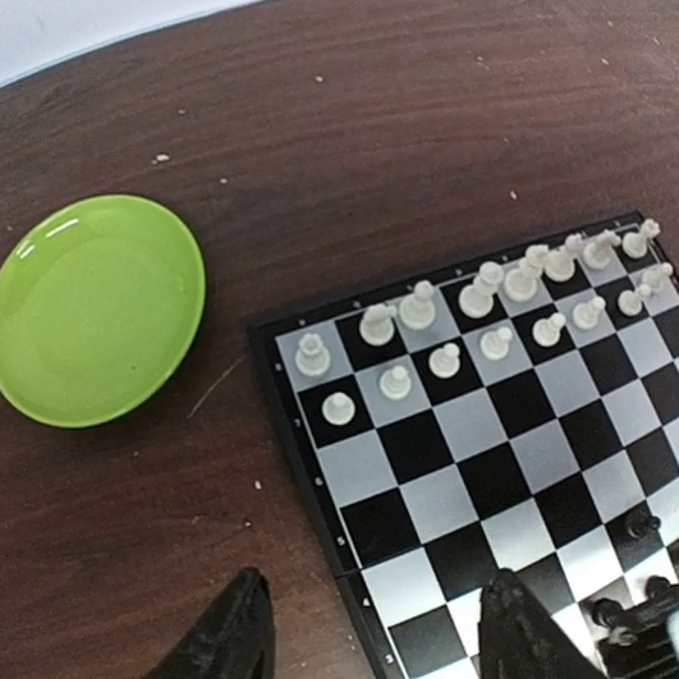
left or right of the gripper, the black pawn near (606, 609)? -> right
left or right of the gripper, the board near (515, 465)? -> right
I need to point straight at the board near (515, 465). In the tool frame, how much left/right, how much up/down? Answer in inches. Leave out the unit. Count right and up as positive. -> 2.8, -3.3
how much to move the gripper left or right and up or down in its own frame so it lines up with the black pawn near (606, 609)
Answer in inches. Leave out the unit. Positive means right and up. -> 4.7, -5.5
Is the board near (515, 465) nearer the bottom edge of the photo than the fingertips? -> no
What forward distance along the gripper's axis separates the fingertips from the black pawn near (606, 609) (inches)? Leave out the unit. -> 3.1
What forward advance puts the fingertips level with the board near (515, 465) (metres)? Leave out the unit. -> 0.140
